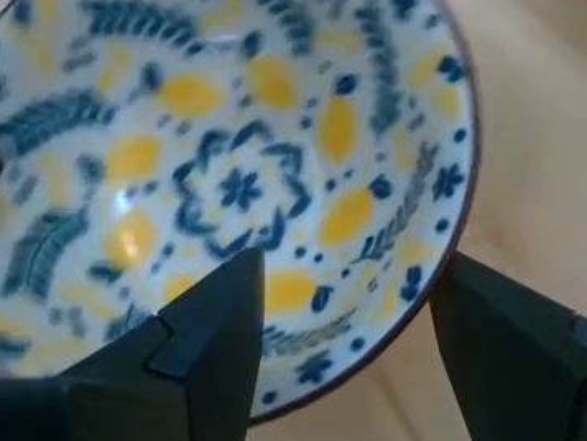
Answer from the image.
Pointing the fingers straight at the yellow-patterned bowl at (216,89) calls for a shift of 36 mm left and 27 mm up.
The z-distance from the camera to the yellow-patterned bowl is 160 mm.
